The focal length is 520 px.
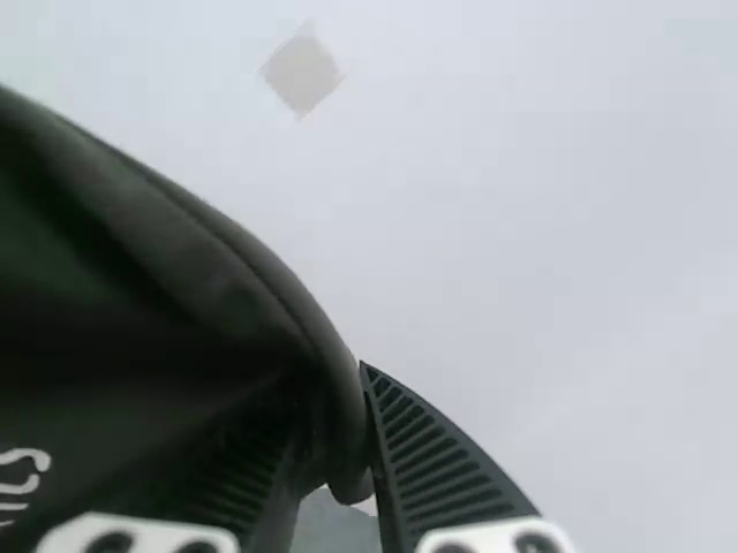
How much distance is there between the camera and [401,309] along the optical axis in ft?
1.960

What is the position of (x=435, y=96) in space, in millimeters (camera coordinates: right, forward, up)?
(58, 547, 190)

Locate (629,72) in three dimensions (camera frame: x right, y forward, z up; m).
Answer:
(0.247, 0.518, 0.204)

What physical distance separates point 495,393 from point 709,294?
255 mm

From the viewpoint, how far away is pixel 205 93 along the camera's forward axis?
0.558m

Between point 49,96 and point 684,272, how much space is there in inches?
27.36

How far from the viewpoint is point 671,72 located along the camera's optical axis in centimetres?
51.4

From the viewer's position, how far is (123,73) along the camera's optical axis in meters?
0.542

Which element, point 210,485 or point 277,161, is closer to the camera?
point 210,485

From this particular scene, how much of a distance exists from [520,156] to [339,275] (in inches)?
9.31

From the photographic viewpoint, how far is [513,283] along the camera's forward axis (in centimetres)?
57.6

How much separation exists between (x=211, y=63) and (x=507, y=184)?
1.104 feet

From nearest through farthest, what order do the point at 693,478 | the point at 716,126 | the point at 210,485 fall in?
the point at 210,485, the point at 716,126, the point at 693,478

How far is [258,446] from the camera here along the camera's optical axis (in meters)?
0.096

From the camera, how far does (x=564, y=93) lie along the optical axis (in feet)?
1.739

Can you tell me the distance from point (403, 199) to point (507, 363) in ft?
0.733

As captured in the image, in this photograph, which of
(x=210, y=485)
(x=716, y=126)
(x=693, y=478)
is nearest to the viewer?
(x=210, y=485)

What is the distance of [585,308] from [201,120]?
46.8cm

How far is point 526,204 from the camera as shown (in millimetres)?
556

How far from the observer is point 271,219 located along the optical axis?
0.589 metres

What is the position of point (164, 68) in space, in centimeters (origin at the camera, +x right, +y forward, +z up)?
(-22.5, 54.4, 21.8)

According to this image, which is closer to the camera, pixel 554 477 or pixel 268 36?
pixel 268 36
